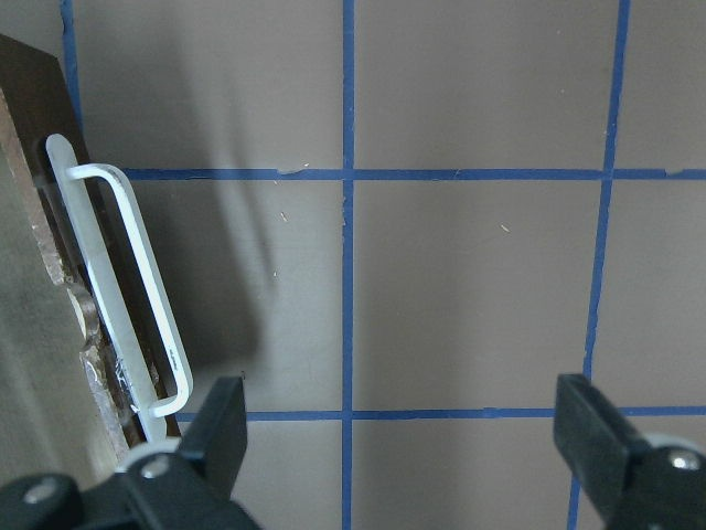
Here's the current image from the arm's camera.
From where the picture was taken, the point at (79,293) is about 30 cm away.
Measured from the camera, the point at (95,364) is 30 cm away.
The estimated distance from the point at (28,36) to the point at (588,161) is 50 cm.
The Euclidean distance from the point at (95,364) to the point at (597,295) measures 43 cm.
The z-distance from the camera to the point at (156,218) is 47 cm.
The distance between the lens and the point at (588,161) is 47 cm.
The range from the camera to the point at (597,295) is 49 cm.
